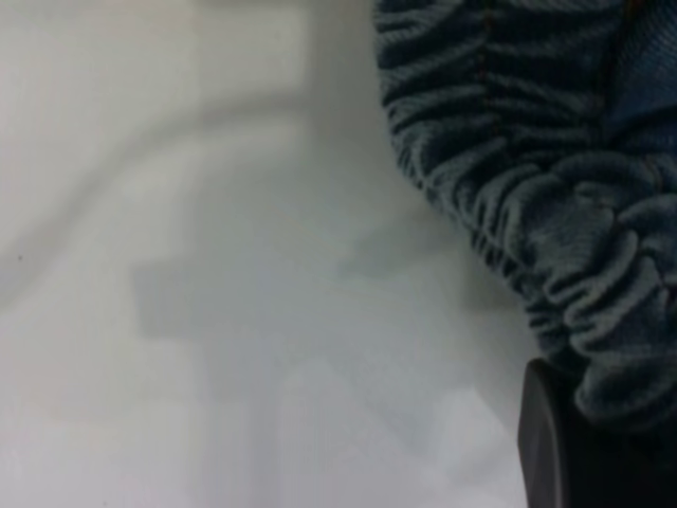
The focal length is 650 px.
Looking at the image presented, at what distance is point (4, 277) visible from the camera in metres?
0.148

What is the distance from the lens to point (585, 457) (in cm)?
9.4

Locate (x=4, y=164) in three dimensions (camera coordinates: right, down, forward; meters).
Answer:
(-0.073, -0.021, 0.141)

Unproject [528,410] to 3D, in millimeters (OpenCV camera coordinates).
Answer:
(35, 29, 125)

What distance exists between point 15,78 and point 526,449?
0.128 meters

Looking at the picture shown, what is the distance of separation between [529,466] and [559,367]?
0.064 feet

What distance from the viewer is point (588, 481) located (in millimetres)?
88

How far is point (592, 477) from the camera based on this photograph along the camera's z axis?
0.292ft

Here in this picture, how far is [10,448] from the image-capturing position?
0.519 feet

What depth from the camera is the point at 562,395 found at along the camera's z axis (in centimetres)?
11.2

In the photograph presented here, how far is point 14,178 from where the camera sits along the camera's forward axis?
0.142 m

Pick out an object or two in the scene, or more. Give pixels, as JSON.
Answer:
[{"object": "waistband", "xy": [529, 179]}]

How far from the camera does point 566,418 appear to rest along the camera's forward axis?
10.5 cm
